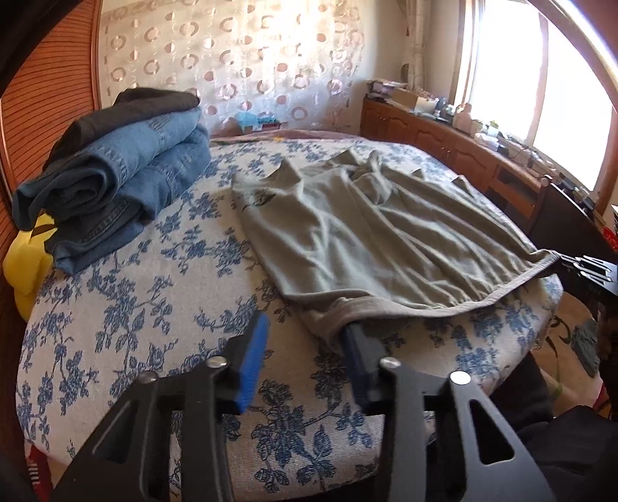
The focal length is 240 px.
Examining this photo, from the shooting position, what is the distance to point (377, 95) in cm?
174.5

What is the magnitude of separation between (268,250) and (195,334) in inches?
3.52

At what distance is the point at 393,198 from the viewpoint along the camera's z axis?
0.877ft

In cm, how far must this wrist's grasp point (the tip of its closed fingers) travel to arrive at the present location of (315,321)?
1.7

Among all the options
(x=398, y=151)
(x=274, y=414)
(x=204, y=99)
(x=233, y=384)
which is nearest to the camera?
(x=233, y=384)

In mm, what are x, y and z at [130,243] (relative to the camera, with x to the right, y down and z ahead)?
(-178, -16, 199)

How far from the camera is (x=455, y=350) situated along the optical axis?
143 millimetres

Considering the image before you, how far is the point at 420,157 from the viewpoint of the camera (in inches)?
17.58

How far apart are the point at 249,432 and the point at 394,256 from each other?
0.175m

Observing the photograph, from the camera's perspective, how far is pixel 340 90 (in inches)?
69.62

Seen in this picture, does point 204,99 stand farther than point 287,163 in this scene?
Yes

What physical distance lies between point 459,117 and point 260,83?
1.620 metres

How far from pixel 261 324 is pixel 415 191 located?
278 mm

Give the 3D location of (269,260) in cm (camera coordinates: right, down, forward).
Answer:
(-2.7, 0.1, 19.0)

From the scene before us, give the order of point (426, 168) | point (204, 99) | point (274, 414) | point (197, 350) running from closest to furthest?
point (274, 414)
point (197, 350)
point (426, 168)
point (204, 99)

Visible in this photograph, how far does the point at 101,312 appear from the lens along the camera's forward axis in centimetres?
14.1

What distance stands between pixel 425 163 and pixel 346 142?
17.2 cm

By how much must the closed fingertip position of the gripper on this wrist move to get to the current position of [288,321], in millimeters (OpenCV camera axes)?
(-10, 7, 27)

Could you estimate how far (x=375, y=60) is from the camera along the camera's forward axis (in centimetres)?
162.5

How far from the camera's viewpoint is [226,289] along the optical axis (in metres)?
0.173

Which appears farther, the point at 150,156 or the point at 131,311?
the point at 150,156

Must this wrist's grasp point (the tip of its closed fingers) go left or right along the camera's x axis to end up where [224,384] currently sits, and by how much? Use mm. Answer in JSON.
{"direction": "left", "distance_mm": 26}

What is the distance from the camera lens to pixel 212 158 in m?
0.354

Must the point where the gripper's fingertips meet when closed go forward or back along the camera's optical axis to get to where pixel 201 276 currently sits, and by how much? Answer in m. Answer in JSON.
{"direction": "forward", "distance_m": 0.048}

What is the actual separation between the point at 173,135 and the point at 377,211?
0.812 ft

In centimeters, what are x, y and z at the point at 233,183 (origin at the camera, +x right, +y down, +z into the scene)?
(-8.3, -9.0, 26.6)

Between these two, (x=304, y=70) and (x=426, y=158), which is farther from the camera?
(x=304, y=70)
